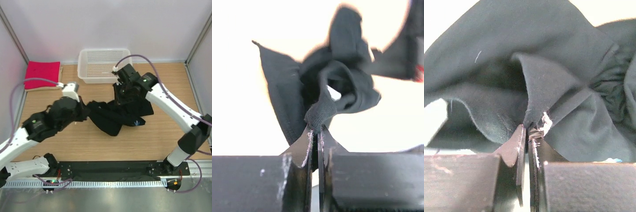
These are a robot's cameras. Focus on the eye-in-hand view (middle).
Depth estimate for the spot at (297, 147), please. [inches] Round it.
Approximately 4 in.
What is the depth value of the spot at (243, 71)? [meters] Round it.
Looks like 0.41 m.
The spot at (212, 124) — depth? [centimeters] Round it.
That's 37 cm.
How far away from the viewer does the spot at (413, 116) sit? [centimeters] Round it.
Approximately 60 cm.
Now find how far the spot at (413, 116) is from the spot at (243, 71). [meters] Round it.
About 0.55 m.
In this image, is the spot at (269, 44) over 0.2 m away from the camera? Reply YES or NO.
YES
